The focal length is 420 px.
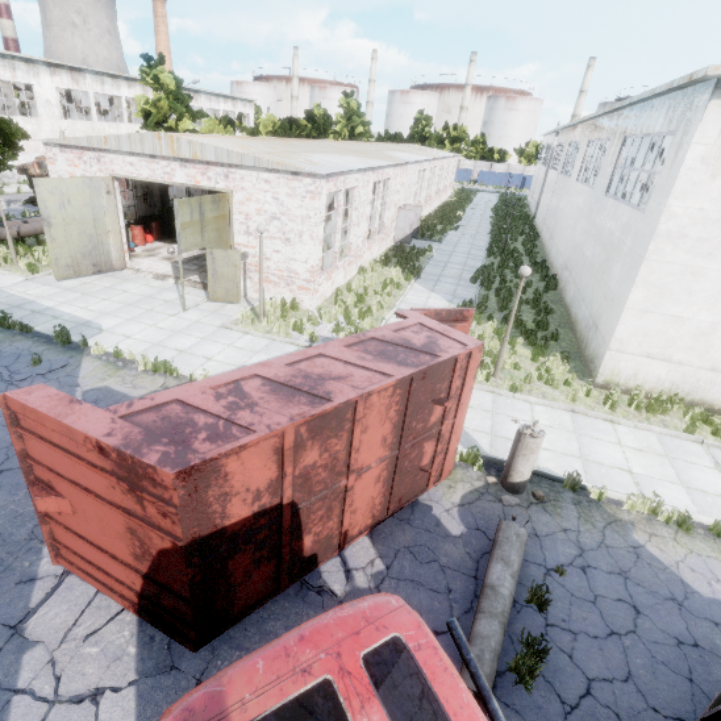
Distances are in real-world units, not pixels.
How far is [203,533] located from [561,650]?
17.3 feet

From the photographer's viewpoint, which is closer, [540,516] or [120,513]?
[120,513]

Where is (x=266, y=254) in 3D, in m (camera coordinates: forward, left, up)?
(15.77, 3.62, 4.09)

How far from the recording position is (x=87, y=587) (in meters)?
6.11

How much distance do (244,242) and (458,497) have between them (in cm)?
1212

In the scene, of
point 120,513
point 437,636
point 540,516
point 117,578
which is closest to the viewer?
point 120,513

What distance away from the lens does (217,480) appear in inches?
181

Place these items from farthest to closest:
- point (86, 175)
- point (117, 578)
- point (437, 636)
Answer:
point (86, 175) > point (437, 636) > point (117, 578)

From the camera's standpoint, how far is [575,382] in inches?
525

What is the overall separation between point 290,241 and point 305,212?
1258 mm

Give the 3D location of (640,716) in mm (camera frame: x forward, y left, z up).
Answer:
(5711, -3488, -4444)

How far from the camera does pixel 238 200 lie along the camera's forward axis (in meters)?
15.1

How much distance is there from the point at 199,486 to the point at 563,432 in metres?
9.34

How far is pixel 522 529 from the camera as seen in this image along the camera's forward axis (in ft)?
24.9

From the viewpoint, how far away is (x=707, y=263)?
10.9 meters

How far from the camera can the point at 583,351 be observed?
14.9 meters

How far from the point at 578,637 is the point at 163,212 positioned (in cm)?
2598

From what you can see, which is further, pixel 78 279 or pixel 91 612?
pixel 78 279

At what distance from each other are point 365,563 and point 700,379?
10978 mm

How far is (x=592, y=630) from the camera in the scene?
6.59 metres

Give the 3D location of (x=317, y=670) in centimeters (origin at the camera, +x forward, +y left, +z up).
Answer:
(270, 27, -192)

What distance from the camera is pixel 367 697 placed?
2.64 metres

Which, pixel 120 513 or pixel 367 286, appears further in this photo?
pixel 367 286
